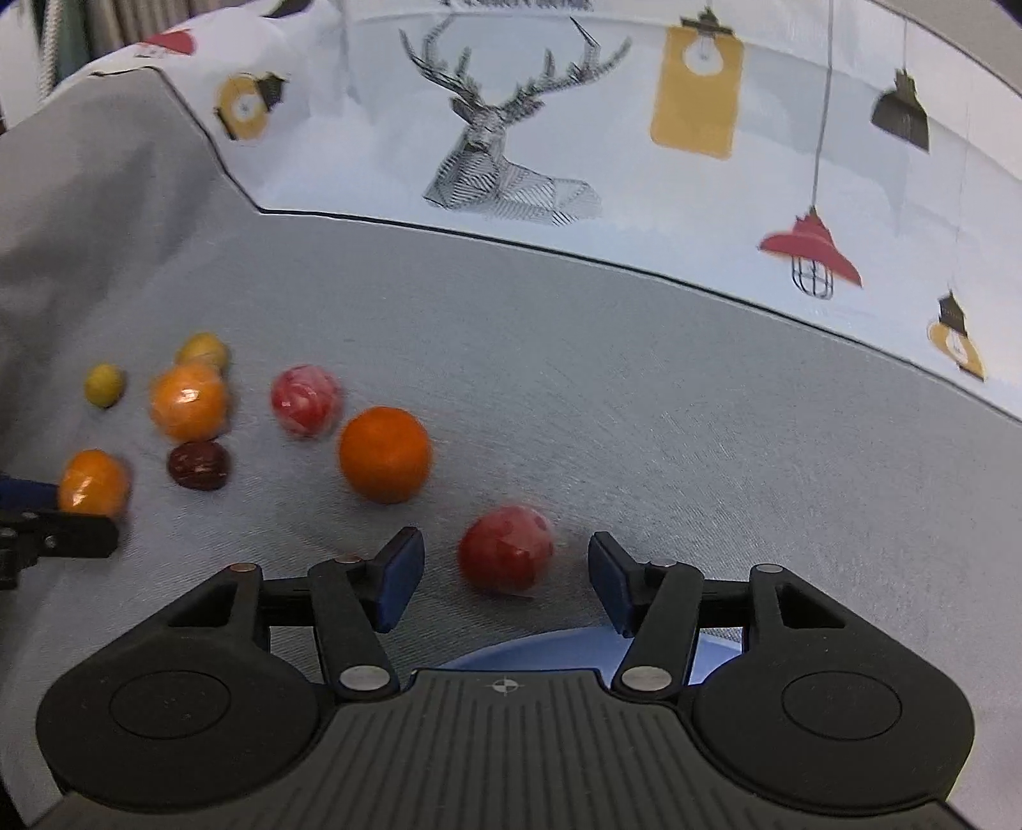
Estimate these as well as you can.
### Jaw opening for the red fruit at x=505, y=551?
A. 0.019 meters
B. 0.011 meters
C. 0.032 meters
C

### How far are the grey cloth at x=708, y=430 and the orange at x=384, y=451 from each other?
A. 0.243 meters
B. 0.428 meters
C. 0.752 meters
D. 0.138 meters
D

